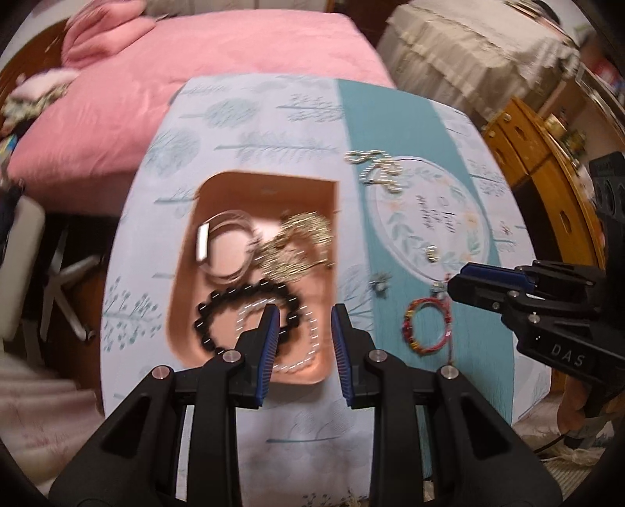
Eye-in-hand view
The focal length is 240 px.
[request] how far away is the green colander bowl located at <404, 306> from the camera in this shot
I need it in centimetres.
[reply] Not in frame
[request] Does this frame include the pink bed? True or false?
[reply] True
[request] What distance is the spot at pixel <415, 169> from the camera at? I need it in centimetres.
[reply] 32.1
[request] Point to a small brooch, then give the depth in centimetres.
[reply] <381, 283>, 23.8 cm
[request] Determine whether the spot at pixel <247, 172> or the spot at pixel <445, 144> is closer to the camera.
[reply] spot at pixel <247, 172>
